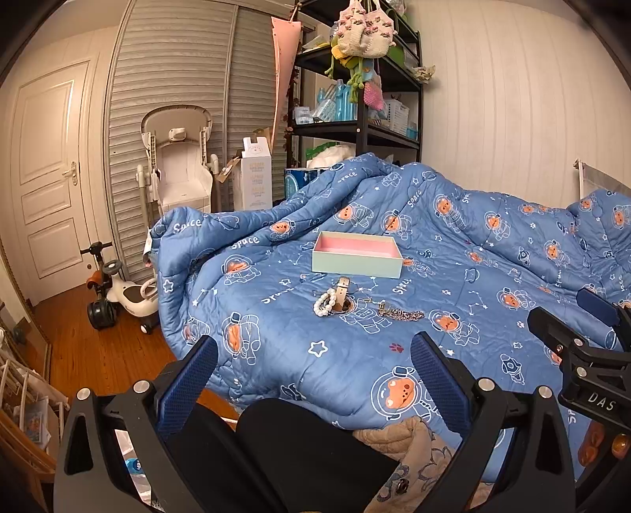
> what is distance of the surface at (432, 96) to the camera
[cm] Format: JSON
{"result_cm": 122.1}
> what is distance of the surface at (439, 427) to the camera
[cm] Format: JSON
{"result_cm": 19.6}
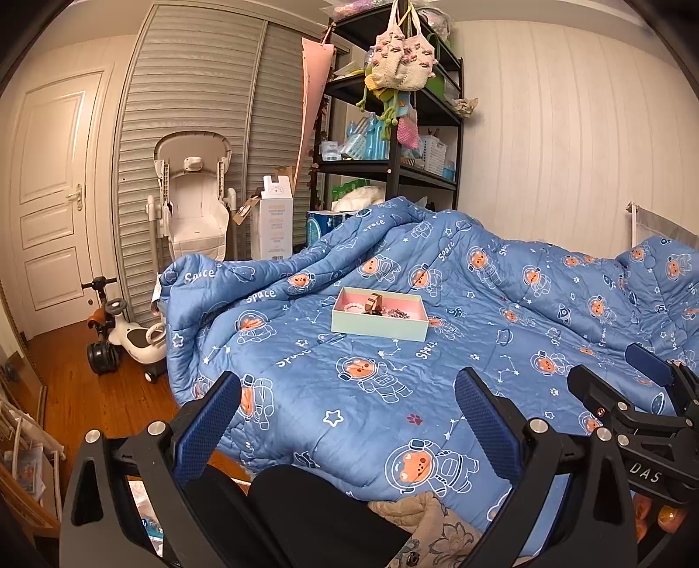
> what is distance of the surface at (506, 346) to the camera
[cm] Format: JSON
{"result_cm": 52.0}
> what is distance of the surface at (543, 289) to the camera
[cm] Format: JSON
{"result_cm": 63.8}
